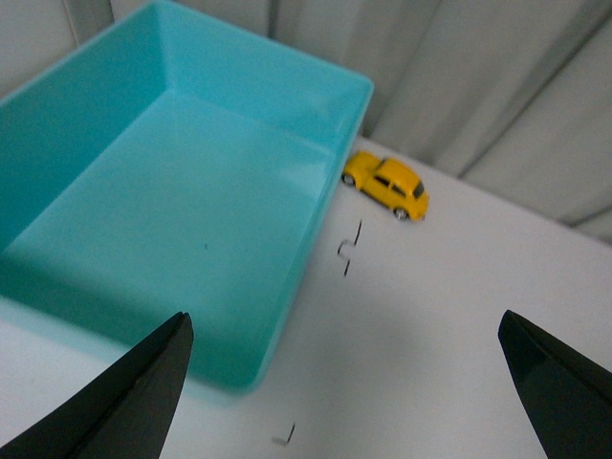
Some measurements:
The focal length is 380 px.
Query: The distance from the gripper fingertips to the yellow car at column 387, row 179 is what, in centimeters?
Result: 32.0 cm
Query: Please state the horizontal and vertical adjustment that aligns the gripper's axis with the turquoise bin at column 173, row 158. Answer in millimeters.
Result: 148 mm to the left, 61 mm down
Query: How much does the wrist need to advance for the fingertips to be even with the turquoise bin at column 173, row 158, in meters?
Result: 0.311 m
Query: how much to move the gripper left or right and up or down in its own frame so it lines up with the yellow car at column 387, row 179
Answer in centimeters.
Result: 7.8 cm to the right, 8.1 cm down
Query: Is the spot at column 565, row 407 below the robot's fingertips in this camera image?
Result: yes
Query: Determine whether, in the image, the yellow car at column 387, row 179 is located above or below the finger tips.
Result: above
